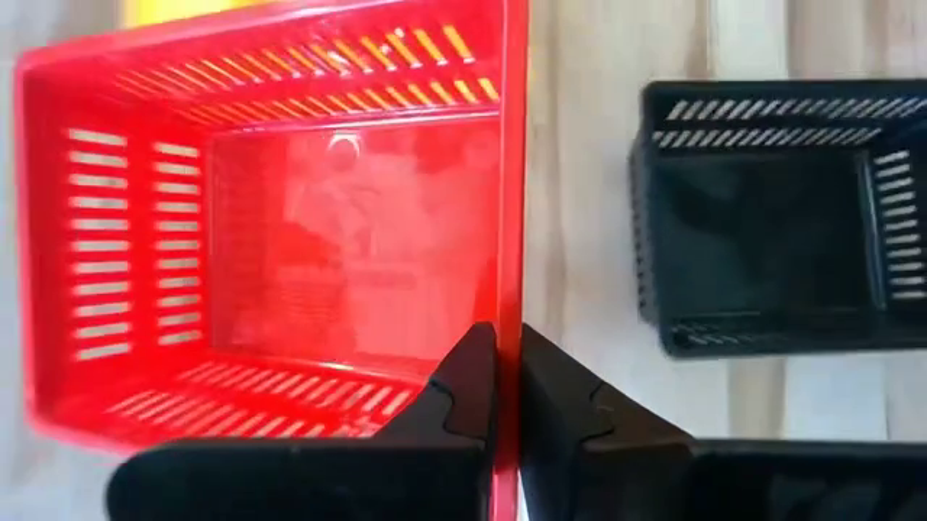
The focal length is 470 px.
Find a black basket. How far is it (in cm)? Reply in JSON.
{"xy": [779, 167], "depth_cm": 24.9}
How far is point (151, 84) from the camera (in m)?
0.159
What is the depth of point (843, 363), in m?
0.242
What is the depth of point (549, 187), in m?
0.244
